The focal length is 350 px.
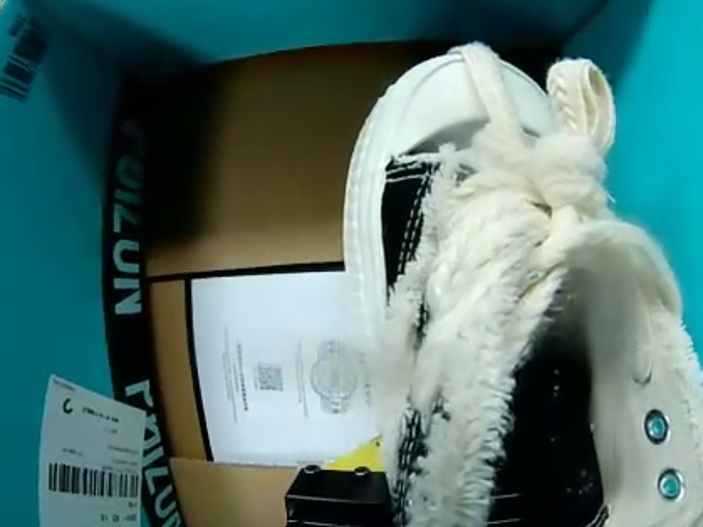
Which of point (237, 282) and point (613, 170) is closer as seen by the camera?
point (613, 170)

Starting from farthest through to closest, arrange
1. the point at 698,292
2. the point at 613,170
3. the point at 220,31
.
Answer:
the point at 220,31
the point at 613,170
the point at 698,292

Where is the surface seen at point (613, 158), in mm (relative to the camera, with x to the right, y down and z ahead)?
(116, -53, 125)

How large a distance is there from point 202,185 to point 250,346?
0.328 ft

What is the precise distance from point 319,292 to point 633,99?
0.601 ft

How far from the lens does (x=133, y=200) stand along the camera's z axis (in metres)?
0.186

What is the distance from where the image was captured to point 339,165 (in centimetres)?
19.1

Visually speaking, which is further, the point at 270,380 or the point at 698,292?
the point at 270,380

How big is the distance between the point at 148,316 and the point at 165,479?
0.105 m

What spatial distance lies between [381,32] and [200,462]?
0.285 metres

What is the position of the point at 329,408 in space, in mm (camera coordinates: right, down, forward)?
(-14, 80, 185)

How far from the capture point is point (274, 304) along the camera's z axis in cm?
19.1

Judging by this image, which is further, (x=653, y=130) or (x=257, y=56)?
(x=257, y=56)

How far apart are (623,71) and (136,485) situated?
13.00 inches

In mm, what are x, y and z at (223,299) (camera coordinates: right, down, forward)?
(-74, 19, 194)

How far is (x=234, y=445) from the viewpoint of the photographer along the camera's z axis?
188 millimetres

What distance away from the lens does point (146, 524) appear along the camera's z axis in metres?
0.143

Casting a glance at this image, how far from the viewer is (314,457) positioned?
18.4cm

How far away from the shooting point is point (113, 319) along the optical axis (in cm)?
16.1

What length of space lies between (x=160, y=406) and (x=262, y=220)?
137 mm

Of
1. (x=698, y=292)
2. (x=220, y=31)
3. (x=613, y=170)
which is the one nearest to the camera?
(x=698, y=292)

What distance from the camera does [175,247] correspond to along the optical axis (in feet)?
0.652

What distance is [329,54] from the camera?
0.641 feet
